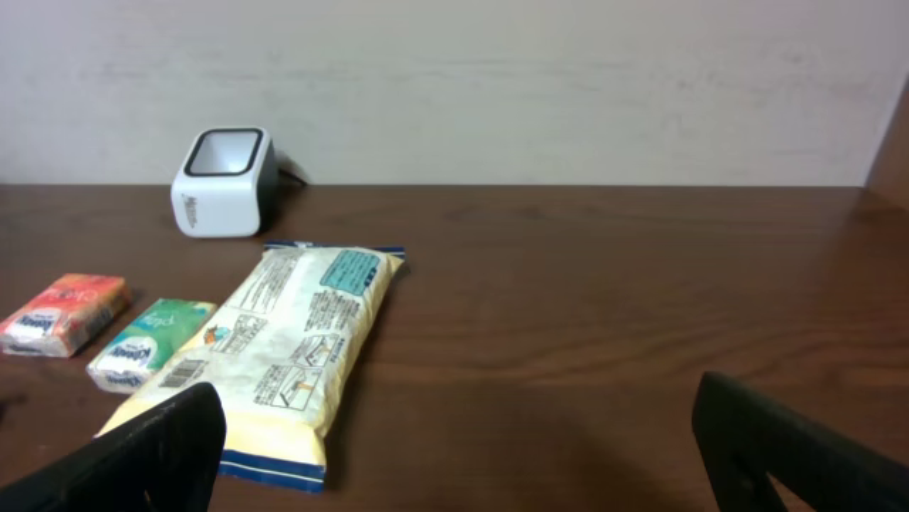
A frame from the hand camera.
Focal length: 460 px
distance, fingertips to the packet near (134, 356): 29.2 centimeters.
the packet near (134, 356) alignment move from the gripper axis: Left: 20.8 centimeters, down: 11.4 centimeters.
